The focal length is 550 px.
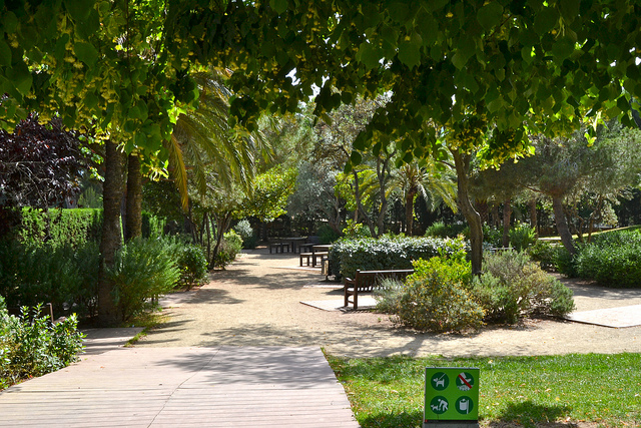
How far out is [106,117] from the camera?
350 centimetres

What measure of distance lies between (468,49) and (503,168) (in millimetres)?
20028

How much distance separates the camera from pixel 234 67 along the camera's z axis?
13.1 feet

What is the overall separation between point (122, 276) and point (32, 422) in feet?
19.0

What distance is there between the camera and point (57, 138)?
1023cm

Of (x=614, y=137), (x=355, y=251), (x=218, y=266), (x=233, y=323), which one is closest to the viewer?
(x=233, y=323)

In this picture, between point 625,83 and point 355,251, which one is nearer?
point 625,83

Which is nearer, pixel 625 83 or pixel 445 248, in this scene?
pixel 625 83

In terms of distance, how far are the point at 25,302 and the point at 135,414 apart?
18.8 ft

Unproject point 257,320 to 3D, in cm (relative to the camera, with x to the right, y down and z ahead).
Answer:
(-132, 224, 1159)

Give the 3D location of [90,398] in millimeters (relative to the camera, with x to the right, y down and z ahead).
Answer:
(-2175, 1744, 5199)

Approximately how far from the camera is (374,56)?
2490 millimetres

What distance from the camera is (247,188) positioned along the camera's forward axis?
44.5ft

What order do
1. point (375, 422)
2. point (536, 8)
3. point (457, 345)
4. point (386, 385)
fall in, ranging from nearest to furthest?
1. point (536, 8)
2. point (375, 422)
3. point (386, 385)
4. point (457, 345)

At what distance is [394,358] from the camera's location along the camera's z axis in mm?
7820

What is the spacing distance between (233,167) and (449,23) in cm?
986

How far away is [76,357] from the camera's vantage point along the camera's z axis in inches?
285

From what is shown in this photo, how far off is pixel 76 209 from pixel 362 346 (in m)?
8.59

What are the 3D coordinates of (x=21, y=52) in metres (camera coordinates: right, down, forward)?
(-1.50, -0.81, 2.75)

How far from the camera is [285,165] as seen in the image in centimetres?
3469

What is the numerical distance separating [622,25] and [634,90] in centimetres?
36

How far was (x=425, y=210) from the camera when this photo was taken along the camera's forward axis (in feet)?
132

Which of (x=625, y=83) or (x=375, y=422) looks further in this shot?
(x=375, y=422)
